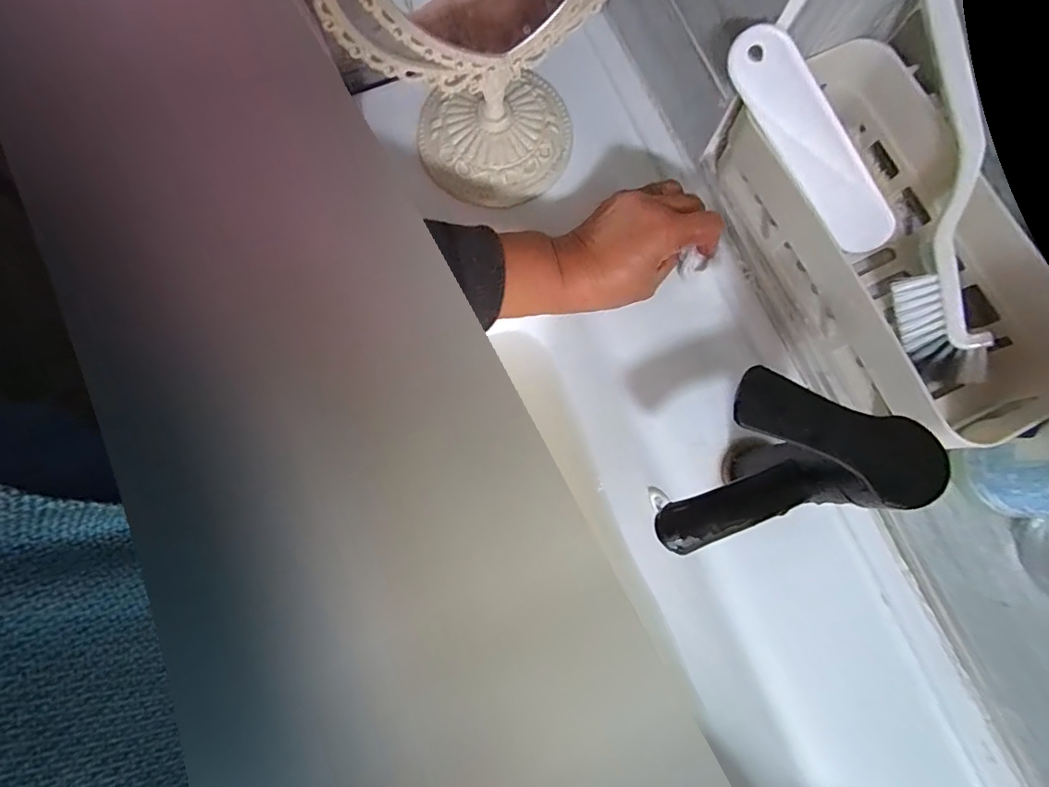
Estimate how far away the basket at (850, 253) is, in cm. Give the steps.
Endpoints: (873, 41), (943, 442)
Actual size ~ 26.9 cm
Apparent size = sqrt((943 - 873)**2 + (442 - 41)**2) = 407 px
Focal length ~ 520 px
Depth = focal length * actual size / apparent size = 520 * 26.9 / 407 = 34.4 cm
